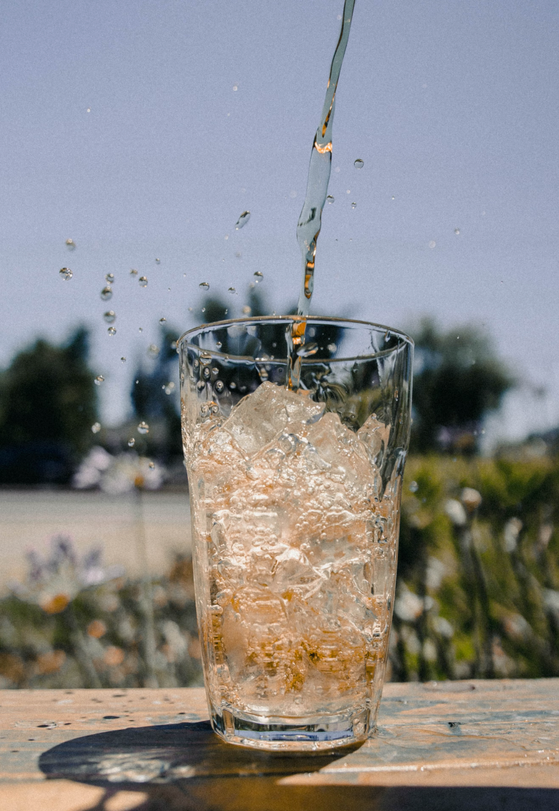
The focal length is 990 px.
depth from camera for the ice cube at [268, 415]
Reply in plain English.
The distance from the camera to the ice cube at [268, 415] is 359 mm.
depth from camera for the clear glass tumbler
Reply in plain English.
The distance from the camera to the clear glass tumbler is 344 mm.
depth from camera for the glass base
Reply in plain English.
The distance from the camera to the glass base is 340 mm.
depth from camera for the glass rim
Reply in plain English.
The distance from the camera to the glass rim is 364 mm.
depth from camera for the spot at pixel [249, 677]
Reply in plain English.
The distance from the camera to the spot at pixel [249, 677] is 345 mm.
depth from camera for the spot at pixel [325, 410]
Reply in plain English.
The distance from the camera to the spot at pixel [325, 410] is 364 mm.
